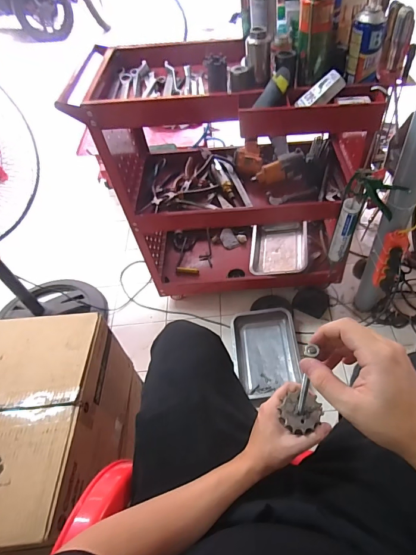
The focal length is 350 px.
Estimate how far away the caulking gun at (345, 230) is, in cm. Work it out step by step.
Edges: (382, 177), (336, 262)
Real span ~ 27.6 cm
Span in pixels = sqrt((382 - 336)**2 + (262 - 177)**2) = 97 px
Distance from the camera = focal length * real span / span in pixels = 350 * 27.6 / 97 = 99.6 cm
